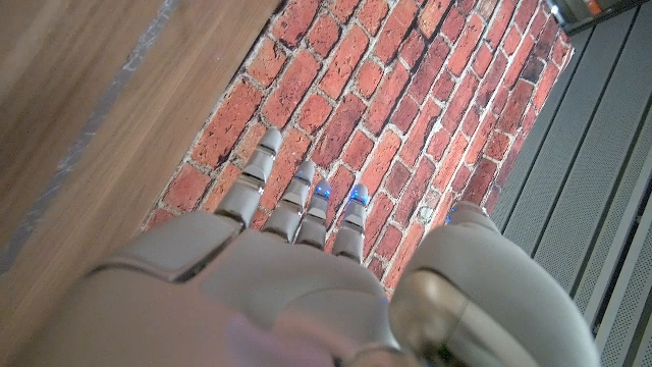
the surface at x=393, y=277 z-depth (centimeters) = 64.0
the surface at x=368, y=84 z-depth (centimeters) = 57.0
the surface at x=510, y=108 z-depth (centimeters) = 74.0
